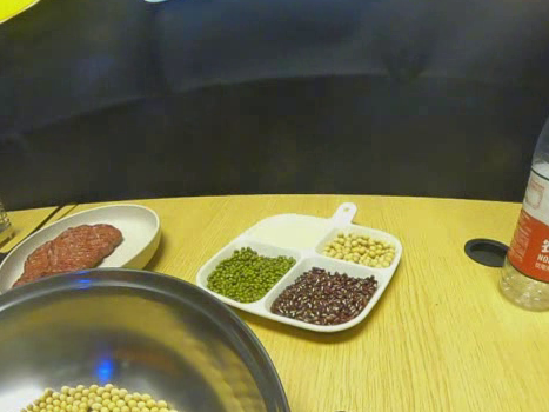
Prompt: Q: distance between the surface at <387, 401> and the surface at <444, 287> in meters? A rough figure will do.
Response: It's about 0.15 m.

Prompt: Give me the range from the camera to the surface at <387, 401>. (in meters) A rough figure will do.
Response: Somewhere near 0.19 m.

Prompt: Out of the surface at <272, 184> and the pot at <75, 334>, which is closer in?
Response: The pot at <75, 334>.

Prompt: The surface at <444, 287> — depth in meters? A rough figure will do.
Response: Roughly 0.30 m from the viewpoint.

